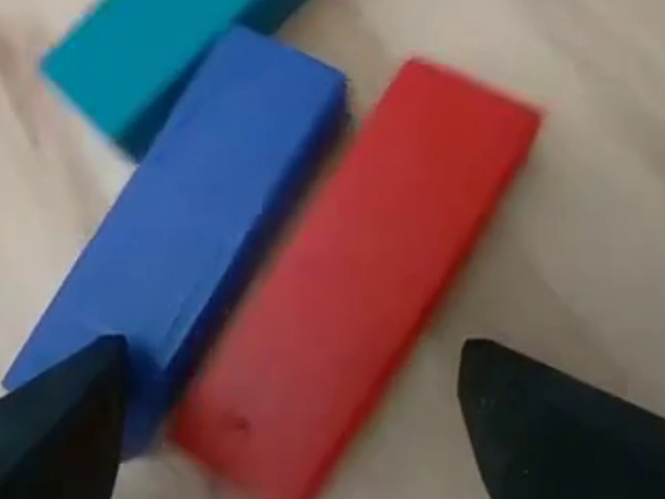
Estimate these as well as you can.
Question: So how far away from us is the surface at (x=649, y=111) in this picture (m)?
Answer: It's roughly 0.119 metres from the lens.

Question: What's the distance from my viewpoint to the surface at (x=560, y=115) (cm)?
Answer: Around 12.0 centimetres.

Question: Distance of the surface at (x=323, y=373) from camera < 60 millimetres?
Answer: no

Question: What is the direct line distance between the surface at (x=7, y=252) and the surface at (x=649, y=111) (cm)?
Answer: Roughly 11.6 centimetres in a straight line.

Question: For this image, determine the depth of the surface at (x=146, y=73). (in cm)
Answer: Approximately 11.2 centimetres.

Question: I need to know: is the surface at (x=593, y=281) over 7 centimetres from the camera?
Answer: yes

